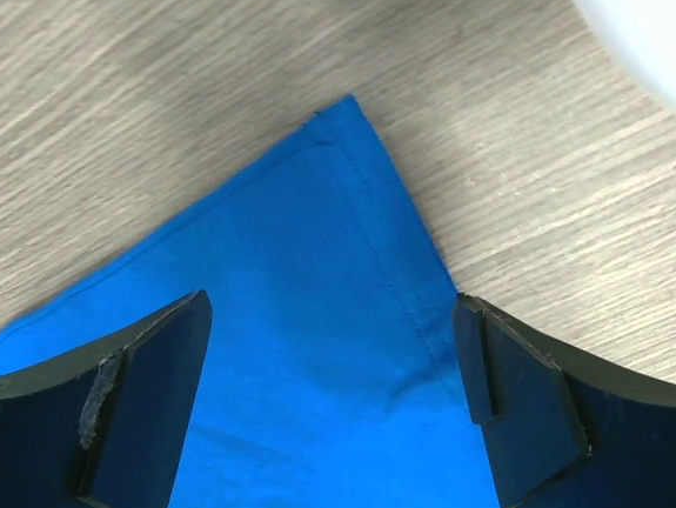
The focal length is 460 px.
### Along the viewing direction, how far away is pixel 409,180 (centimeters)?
15.6cm.

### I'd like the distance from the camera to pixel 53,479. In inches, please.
2.8in.

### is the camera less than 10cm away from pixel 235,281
No.

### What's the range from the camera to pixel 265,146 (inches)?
6.1in.

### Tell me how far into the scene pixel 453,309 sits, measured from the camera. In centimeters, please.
16.6cm.

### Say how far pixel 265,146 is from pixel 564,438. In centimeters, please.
12.1cm.

